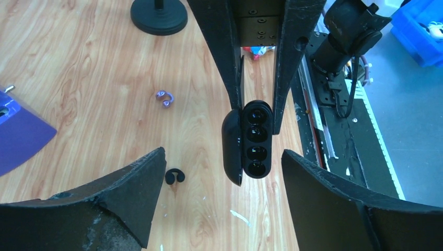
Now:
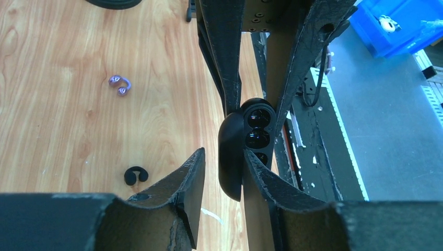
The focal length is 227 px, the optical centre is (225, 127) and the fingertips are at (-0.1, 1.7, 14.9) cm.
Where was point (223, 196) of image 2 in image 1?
[252, 201]
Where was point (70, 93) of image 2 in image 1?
[126, 106]
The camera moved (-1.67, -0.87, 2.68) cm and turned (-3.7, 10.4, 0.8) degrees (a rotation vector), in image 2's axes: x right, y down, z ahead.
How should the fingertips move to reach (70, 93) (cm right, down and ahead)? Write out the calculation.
Same point in image 1: (126, 106)
Lens distortion: small
Corrected for the turn = (126, 106) rotated by (3.7, -10.4, -0.8) degrees = (70, 90)
Parallax in y = 90 - 93 = -3 px, too small to triangulate
Depth ≈ 28.6 cm
Right of the camera ≈ -19.8 cm
Down from the camera ≈ -4.3 cm
From the fingertips = (right, down, depth) - fingertips = (-19.8, -4.3, 28.6) - (-0.1, 1.7, 14.9) = (-19.7, -6.0, 13.7) cm
Would closing now pinch that exact spot? no
